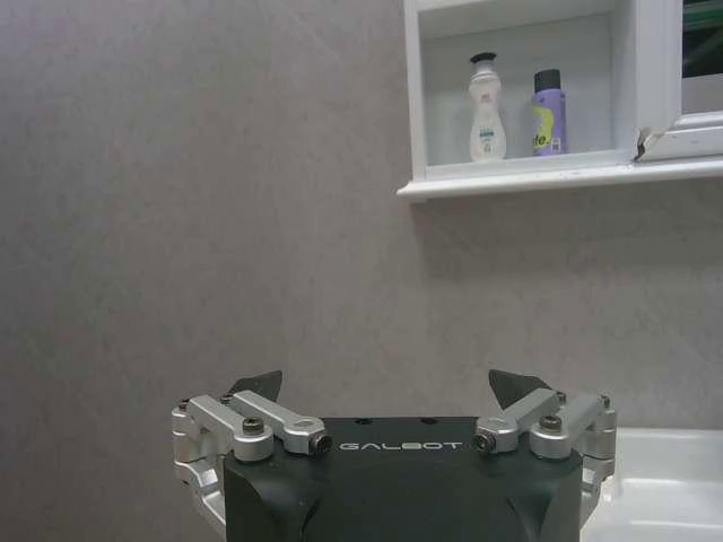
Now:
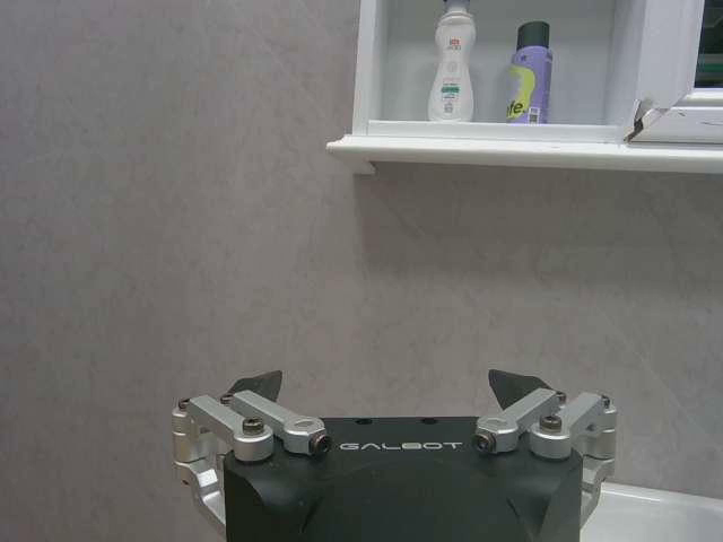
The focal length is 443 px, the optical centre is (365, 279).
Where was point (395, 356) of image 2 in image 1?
[462, 347]
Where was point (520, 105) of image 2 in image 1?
[543, 138]
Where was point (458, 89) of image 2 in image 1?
[493, 133]
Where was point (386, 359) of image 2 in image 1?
[455, 350]
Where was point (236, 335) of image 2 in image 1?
[328, 345]
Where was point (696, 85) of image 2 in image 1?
[684, 112]
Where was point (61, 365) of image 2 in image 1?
[183, 385]
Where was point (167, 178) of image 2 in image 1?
[254, 224]
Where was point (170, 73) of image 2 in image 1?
[246, 138]
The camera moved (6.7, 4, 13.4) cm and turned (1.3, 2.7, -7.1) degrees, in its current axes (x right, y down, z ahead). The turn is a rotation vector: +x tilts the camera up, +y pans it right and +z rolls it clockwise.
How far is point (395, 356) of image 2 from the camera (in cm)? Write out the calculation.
In image 1: (462, 347)
Lens distortion: small
Corrected for the turn = (462, 347) rotated by (-1.3, -2.7, 7.1) degrees = (431, 367)
Shift in x = 431 − 395 = 36 px
Pixels from centre = 431 − 365 = 66 px
Depth = (focal length × move right − pixels from centre × move ahead) ÷ shift = (443 × 6.7 − 66 × 13.4) ÷ 36 = (2968.1 − 884.4) ÷ 36 = 2083.7 ÷ 36 = 57.9 cm
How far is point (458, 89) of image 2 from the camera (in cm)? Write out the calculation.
In image 1: (493, 133)
Lens distortion: small
Corrected for the turn = (493, 133) rotated by (-1.3, -2.7, 7.1) degrees = (486, 161)
Shift in y = 161 − 89 = 72 px
Pixels from centre = 161 − 279 = -118 px
Depth = (focal length × move down − pixels from centre × move ahead) ÷ shift = (443 × 4 − (-118) × 13.4) ÷ 72 = (1772 − (-1581.2)) ÷ 72 = 3353.2 ÷ 72 = 46.6 cm
